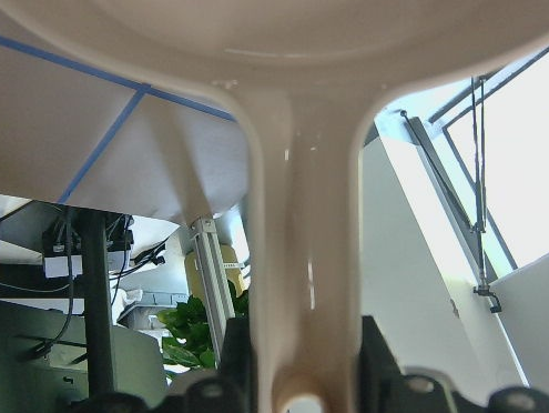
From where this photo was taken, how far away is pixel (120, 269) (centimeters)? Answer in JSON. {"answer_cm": 91.0}
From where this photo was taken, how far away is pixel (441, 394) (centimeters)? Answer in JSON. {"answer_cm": 10.3}
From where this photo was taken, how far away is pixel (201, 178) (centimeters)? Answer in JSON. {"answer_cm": 71.2}
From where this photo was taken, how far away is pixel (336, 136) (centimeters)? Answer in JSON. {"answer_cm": 14.0}
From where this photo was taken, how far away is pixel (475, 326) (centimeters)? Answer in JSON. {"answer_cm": 161.9}
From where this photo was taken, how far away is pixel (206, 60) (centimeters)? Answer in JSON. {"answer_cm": 16.4}
